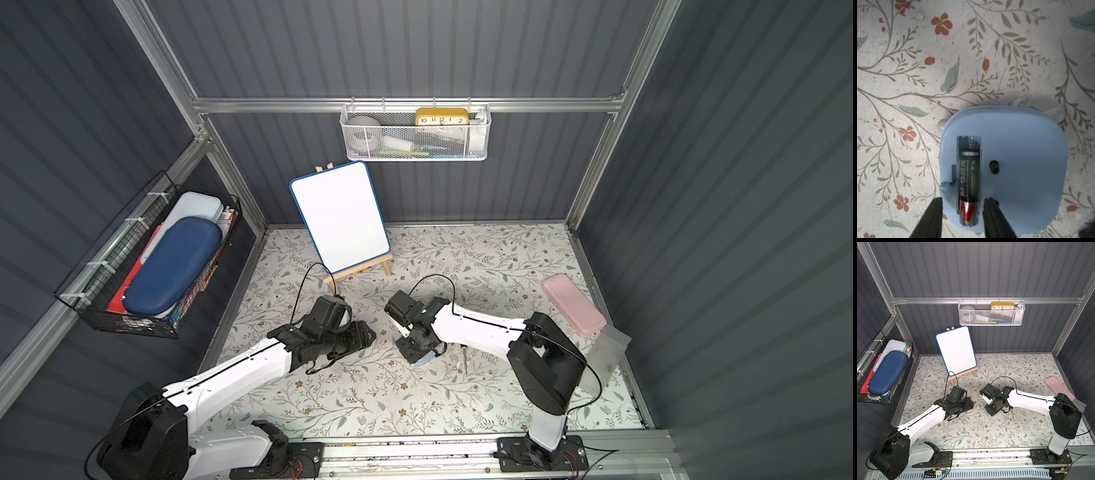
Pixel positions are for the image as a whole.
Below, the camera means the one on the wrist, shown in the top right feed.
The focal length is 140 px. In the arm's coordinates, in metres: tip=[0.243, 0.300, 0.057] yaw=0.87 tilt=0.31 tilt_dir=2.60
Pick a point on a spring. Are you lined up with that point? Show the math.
Spring: pixel (970, 142)
Going straight down, the gripper lands at: (965, 203)
Gap right in the picture ≈ 0.002 m
Gap up in the picture ≈ 0.037 m
Picture right, in the arm's axes = (cos(yaw), sin(yaw)) = (cos(0.87), sin(0.87)) = (0.645, 0.764)
Picture up, in the arm's axes = (-sin(yaw), cos(yaw)) = (-0.764, 0.645)
Move = gap right × picture right + gap up × picture up = 0.002 × (0.645, 0.764) + 0.037 × (-0.764, 0.645) = (-0.027, 0.025) m
New position = tip + move = (0.243, 0.300) + (-0.027, 0.025) = (0.216, 0.325) m
Length of the move = √((-0.027)² + 0.025²) = 0.037 m
Lined up (within 0.02 m)? 0.037 ≥ 0.02, so no
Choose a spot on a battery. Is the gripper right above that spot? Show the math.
Battery: pixel (969, 175)
Going straight down, the gripper lands at: (965, 203)
Gap right in the picture ≈ 0.002 m
Gap up in the picture ≈ 0.016 m
Picture right, in the arm's axes = (cos(yaw), sin(yaw)) = (cos(0.87), sin(0.87)) = (0.645, 0.764)
Picture up, in the arm's axes = (-sin(yaw), cos(yaw)) = (-0.764, 0.645)
Move = gap right × picture right + gap up × picture up = 0.002 × (0.645, 0.764) + 0.016 × (-0.764, 0.645) = (-0.011, 0.012) m
New position = tip + move = (0.243, 0.300) + (-0.011, 0.012) = (0.232, 0.312) m
Length of the move = √((-0.011)² + 0.012²) = 0.016 m
Lined up (within 0.02 m)? 0.016 < 0.02, so yes
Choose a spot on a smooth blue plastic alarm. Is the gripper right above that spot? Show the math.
Smooth blue plastic alarm: pixel (1020, 175)
Going straight down, the gripper lands at: (965, 203)
Gap right in the picture ≈ 0.038 m
Gap up in the picture ≈ 0.016 m
Picture right, in the arm's axes = (cos(yaw), sin(yaw)) = (cos(0.87), sin(0.87)) = (0.645, 0.764)
Picture up, in the arm's axes = (-sin(yaw), cos(yaw)) = (-0.764, 0.645)
Move = gap right × picture right + gap up × picture up = 0.038 × (0.645, 0.764) + 0.016 × (-0.764, 0.645) = (0.012, 0.039) m
New position = tip + move = (0.243, 0.300) + (0.012, 0.039) = (0.255, 0.339) m
Length of the move = √(0.012² + 0.039²) = 0.041 m
Lined up (within 0.02 m)? 0.041 ≥ 0.02, so no
